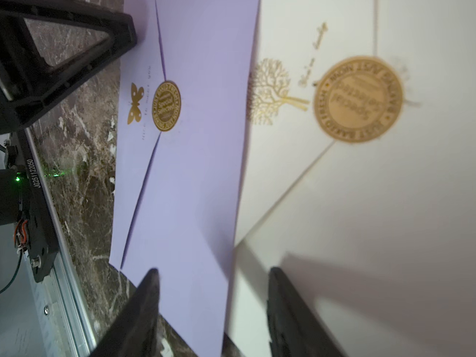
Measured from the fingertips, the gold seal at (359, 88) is 8.3cm away.
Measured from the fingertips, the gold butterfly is 10.8cm away.
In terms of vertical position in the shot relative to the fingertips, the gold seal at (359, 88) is further up.
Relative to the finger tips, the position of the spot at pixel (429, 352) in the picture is lower.
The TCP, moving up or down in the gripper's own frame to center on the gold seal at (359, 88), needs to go 6.8cm up.
